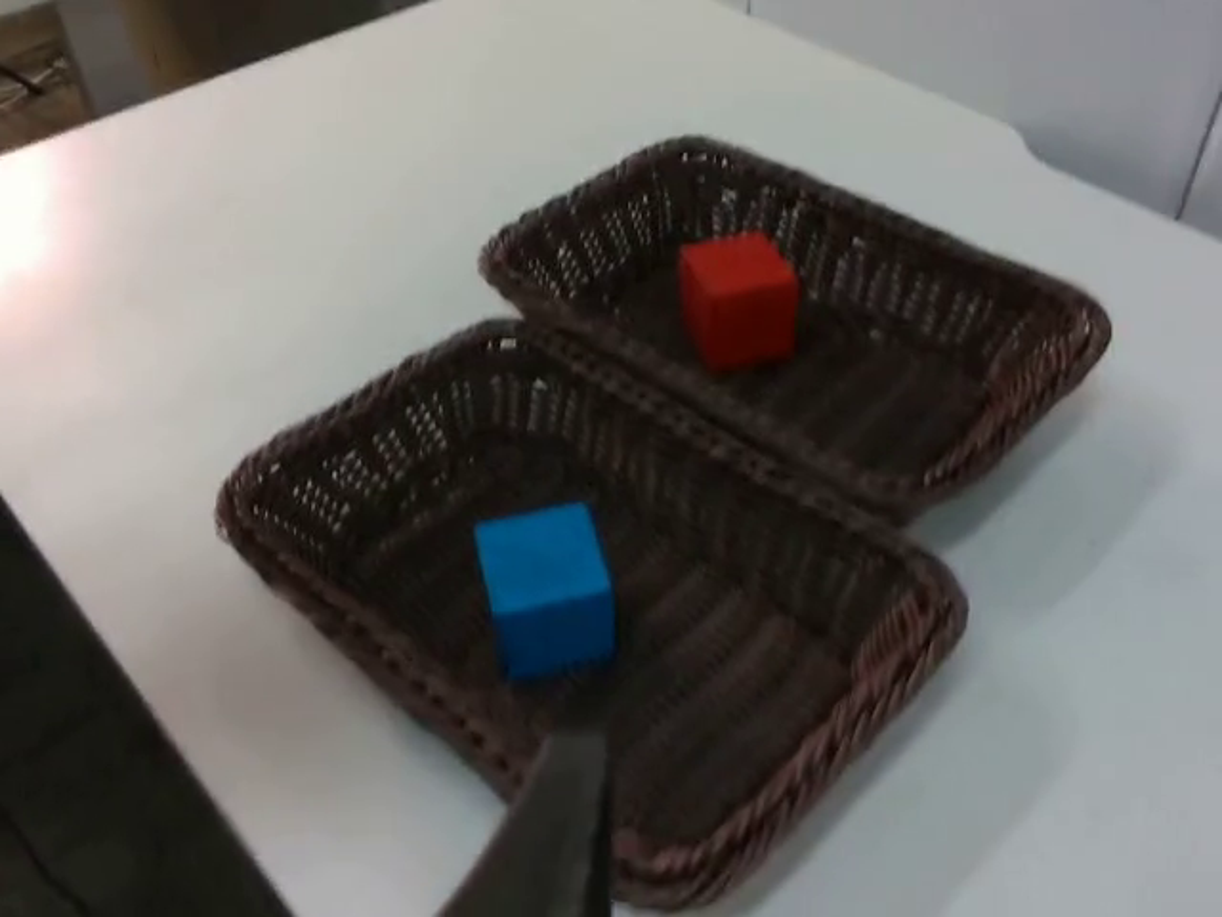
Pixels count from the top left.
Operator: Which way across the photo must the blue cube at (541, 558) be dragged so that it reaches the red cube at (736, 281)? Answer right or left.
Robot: Right
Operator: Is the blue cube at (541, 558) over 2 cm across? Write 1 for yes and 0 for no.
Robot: 1
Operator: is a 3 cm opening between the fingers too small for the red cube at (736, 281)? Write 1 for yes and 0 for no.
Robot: 1
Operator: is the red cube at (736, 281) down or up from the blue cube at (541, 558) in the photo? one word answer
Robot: Up
